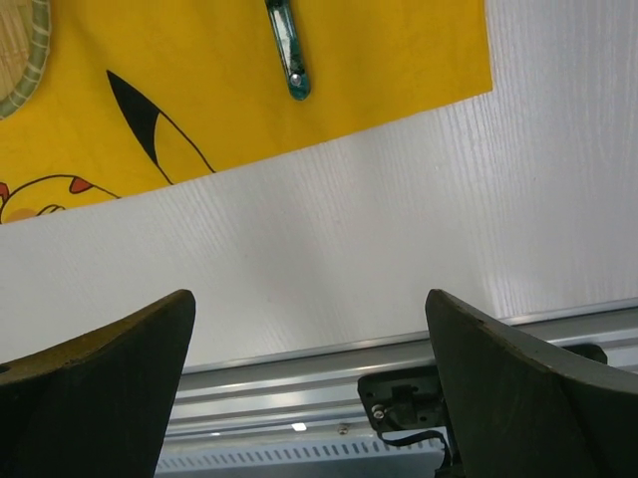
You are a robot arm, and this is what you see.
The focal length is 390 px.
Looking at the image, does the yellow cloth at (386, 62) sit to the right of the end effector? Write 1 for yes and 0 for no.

1

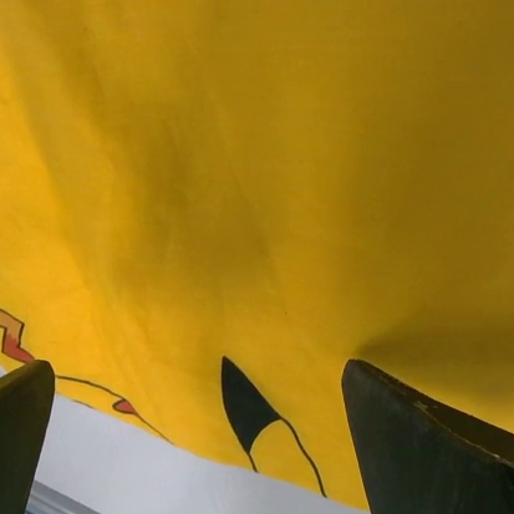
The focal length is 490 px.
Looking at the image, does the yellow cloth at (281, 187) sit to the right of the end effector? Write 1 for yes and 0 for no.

1

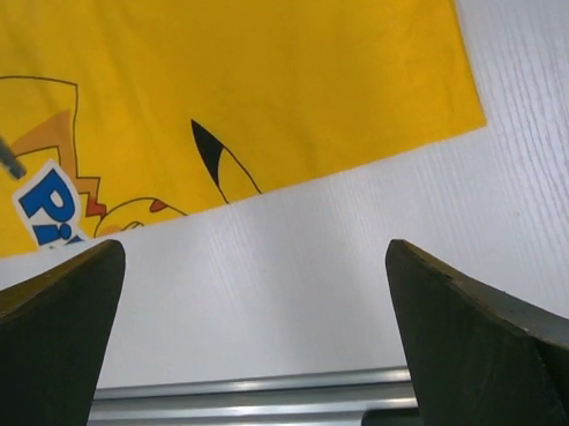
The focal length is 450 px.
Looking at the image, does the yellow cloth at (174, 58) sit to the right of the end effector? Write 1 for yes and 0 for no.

0

